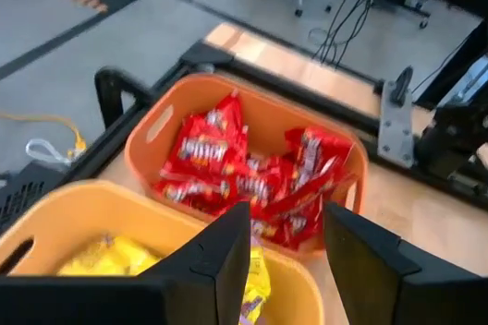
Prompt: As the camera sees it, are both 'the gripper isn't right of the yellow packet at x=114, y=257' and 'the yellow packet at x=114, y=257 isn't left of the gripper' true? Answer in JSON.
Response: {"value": "no"}

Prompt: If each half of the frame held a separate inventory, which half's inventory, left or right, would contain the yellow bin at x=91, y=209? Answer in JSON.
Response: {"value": "left"}

